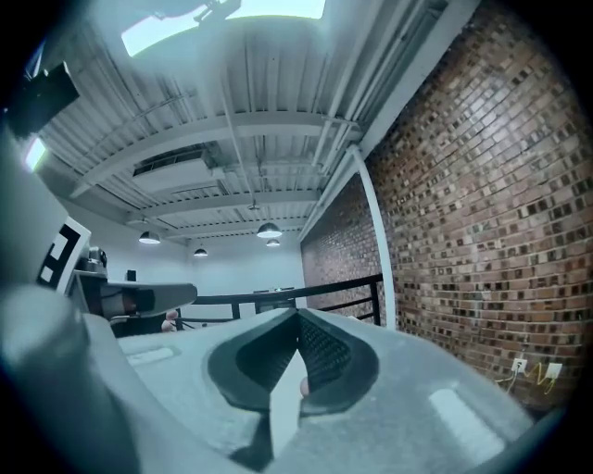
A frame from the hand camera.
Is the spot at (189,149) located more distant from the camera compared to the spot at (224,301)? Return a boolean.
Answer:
true
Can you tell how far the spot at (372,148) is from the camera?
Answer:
roughly 4.4 ft
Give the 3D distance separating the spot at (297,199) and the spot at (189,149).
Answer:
roughly 7.5 ft
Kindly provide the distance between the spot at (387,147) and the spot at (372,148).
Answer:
roughly 0.8 ft
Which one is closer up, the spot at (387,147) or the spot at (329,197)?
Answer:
the spot at (387,147)
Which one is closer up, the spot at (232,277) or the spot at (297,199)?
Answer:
the spot at (297,199)
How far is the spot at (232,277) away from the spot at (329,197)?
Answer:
roughly 13.9 ft
